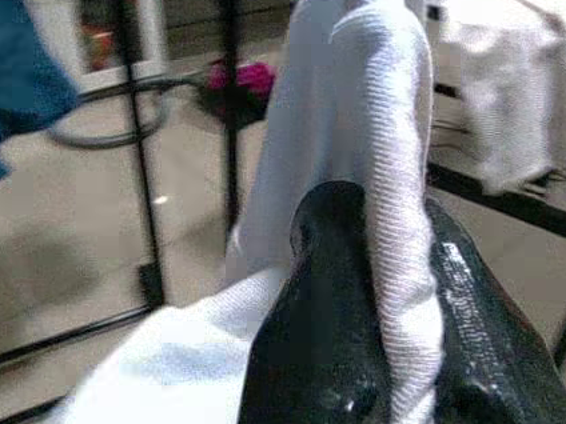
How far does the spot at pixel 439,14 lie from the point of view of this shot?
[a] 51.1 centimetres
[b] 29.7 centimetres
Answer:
a
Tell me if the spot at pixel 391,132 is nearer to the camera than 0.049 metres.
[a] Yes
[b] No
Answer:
b
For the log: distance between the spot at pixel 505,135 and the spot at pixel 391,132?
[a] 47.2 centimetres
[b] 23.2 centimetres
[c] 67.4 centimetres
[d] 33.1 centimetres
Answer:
a
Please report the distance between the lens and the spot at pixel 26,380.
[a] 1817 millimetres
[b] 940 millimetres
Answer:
b
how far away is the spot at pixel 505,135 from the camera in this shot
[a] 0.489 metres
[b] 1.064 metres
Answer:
a
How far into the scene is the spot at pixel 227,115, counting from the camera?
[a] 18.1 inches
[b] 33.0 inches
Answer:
b
